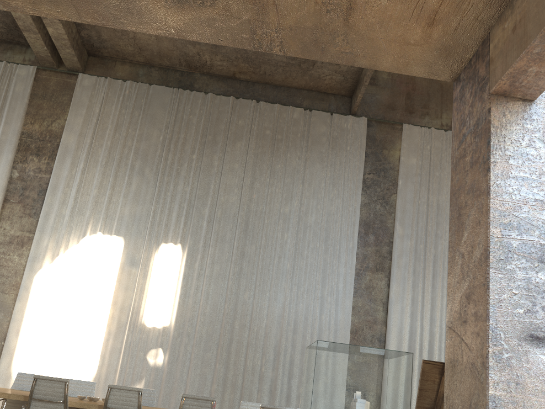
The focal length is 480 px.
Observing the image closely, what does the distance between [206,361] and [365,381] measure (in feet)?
157

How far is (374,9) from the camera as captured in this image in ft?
12.2

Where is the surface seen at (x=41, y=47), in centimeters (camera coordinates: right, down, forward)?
(-576, -385, 1270)

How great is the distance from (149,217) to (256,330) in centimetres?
381

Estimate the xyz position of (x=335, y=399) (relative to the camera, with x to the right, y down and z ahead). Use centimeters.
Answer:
(746, 2308, 5508)

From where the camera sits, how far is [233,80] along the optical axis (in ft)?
45.1

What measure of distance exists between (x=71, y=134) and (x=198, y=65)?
147 inches

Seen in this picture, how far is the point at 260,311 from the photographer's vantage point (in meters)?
11.2

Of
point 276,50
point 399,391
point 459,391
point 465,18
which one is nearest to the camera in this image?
point 459,391

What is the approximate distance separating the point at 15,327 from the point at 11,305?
59cm

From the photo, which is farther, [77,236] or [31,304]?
[77,236]

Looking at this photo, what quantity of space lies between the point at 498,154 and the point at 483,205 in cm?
37

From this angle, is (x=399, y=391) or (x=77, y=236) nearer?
(x=77, y=236)

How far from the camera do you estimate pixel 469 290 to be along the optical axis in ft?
10.7

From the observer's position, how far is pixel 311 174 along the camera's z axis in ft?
41.6

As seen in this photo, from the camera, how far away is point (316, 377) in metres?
58.0

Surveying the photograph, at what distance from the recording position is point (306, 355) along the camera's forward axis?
36.4 meters

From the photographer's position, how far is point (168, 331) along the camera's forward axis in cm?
1092

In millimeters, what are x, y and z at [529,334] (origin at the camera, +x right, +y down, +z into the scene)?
(1587, 800, 2922)

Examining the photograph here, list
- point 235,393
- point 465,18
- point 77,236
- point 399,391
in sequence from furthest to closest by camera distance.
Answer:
1. point 399,391
2. point 77,236
3. point 235,393
4. point 465,18

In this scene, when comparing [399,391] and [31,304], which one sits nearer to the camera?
[31,304]

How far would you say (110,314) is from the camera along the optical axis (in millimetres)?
10899

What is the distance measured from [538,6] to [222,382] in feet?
31.1
